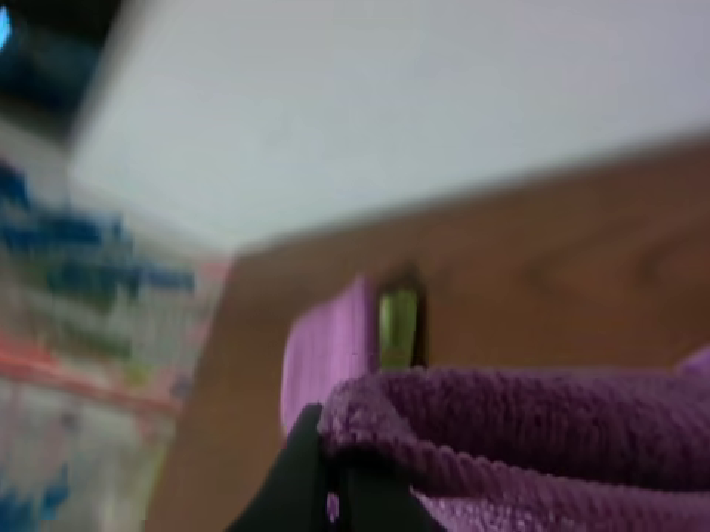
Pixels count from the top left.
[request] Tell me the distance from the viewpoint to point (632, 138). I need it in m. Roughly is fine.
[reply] 0.40
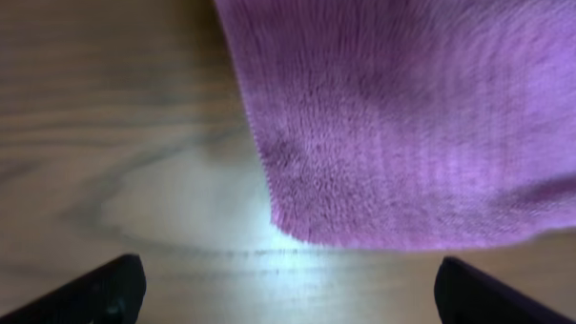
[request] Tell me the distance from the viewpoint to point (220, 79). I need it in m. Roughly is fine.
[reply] 0.15
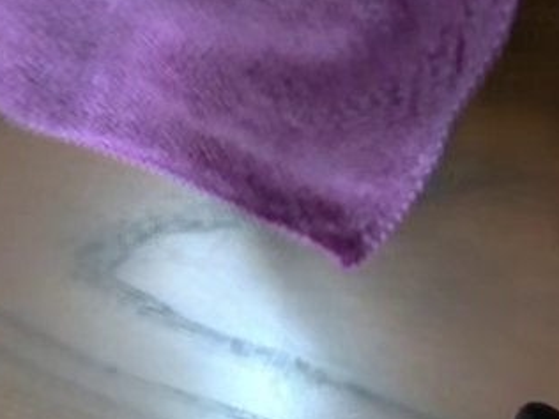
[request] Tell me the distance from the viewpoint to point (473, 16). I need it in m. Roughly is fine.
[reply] 0.11
